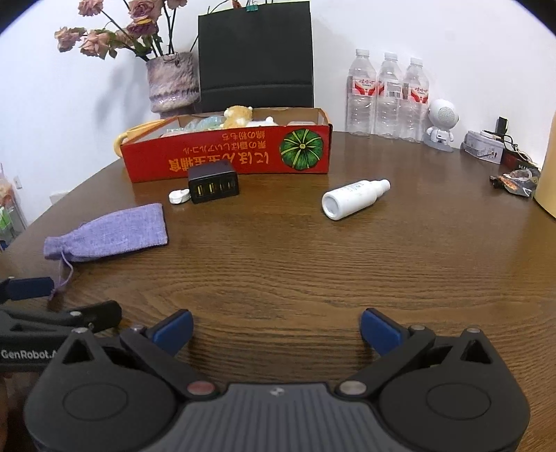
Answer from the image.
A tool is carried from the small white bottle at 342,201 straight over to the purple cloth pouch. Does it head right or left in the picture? left
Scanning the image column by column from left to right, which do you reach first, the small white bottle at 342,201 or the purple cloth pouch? the purple cloth pouch
